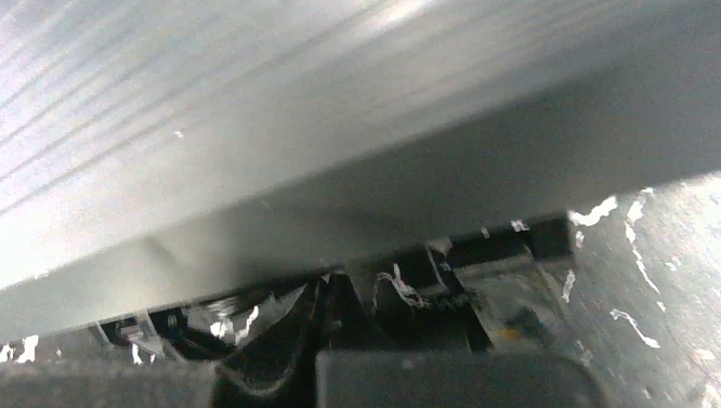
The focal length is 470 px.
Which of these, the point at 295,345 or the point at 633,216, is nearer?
the point at 295,345

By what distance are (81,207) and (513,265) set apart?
0.077 m

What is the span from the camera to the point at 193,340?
0.518 feet

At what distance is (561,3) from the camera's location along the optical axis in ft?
0.125

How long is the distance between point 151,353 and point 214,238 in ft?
0.371

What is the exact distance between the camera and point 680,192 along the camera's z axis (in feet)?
0.389

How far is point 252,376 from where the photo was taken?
0.215 feet

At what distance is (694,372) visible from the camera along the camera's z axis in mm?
123

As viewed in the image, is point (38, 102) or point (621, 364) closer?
point (38, 102)

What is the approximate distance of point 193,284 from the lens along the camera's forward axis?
7.1 cm

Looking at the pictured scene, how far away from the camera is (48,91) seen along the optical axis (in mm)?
65

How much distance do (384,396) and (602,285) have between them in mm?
118

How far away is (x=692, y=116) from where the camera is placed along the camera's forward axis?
0.126 feet

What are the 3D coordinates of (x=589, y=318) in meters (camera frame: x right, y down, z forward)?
(0.065, 0.033, 0.133)

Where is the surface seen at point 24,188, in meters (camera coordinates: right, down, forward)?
(-0.053, -0.002, 0.072)

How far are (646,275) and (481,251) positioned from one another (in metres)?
0.060

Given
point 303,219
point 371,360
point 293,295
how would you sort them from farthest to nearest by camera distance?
point 293,295
point 303,219
point 371,360

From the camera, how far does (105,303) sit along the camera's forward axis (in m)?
0.081

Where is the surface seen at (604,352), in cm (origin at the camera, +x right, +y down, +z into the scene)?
(6.9, 4.2, 13.2)

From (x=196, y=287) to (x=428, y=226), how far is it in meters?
0.039

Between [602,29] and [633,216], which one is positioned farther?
[633,216]

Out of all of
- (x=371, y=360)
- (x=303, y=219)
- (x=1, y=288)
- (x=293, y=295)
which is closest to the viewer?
(x=371, y=360)

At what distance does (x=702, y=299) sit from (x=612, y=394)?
36 millimetres
